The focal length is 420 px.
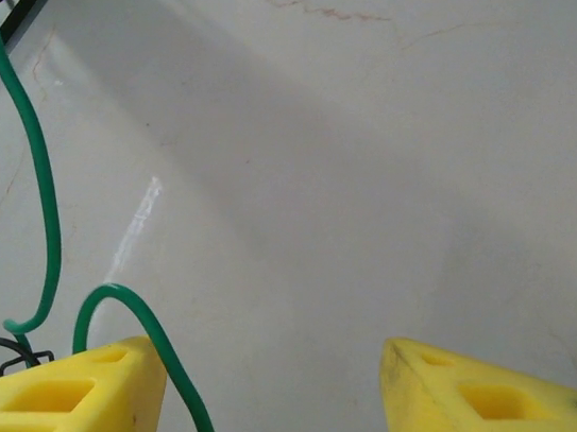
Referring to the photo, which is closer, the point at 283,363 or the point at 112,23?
the point at 283,363

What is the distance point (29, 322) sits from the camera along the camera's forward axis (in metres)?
0.211

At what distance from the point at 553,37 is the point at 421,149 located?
12.0 centimetres

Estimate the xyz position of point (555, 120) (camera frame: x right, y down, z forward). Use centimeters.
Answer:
(15.7, -5.6, 25.1)

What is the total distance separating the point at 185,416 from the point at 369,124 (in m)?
0.188

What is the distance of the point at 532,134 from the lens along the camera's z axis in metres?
0.248

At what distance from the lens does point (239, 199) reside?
0.776 feet

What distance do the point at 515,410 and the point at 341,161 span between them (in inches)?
7.24

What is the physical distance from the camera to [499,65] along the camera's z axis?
264 millimetres

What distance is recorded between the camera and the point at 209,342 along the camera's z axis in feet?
0.696

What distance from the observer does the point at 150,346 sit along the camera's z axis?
85 millimetres

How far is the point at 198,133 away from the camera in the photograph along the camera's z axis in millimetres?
250

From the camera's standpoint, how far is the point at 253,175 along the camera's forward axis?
24.1cm

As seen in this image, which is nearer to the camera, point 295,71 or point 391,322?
point 391,322

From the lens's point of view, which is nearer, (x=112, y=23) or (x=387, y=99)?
(x=387, y=99)

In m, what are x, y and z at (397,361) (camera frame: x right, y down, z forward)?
(0.022, 0.029, 0.084)

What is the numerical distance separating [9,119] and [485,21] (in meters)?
0.314

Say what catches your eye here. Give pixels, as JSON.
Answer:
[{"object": "green cable", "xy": [48, 196]}]
